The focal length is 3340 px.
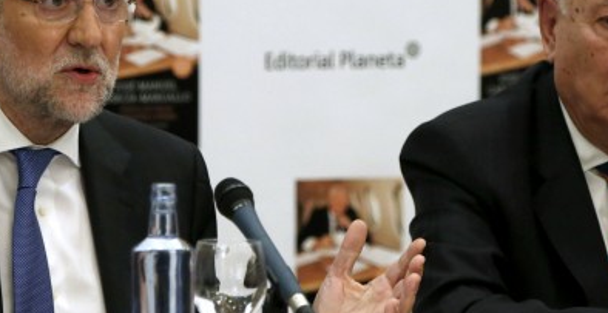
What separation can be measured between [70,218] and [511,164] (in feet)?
3.61

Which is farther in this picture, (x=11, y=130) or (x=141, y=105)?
(x=141, y=105)

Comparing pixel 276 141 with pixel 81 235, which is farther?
pixel 276 141

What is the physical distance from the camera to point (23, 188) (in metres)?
7.41

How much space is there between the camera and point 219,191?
19.9 ft

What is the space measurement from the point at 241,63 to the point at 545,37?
5.98ft

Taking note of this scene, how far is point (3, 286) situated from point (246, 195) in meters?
1.39

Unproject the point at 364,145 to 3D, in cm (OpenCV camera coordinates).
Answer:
(18, -3, 996)

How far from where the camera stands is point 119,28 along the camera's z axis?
25.0 feet

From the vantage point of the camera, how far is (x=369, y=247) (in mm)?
10007

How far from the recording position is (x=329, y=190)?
32.7 ft

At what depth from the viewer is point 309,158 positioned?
9947 millimetres

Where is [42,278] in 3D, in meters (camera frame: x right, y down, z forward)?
(-0.57, 0.26, 7.24)

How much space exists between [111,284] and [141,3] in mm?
2564

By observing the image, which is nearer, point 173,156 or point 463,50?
point 173,156

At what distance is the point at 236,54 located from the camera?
32.3 feet

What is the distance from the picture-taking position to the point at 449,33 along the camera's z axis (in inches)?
393

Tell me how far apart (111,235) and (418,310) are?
2.41 ft

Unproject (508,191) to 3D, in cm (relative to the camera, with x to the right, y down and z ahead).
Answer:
(48, 8, 784)

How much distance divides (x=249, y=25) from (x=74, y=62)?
2364 mm

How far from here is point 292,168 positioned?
994 centimetres
